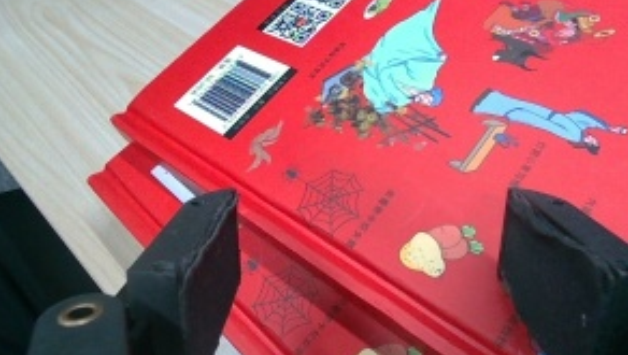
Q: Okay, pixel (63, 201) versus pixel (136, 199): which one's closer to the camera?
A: Pixel (136, 199).
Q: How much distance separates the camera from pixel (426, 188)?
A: Roughly 4.8 inches.
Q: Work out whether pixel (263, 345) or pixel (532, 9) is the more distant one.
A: Pixel (532, 9).
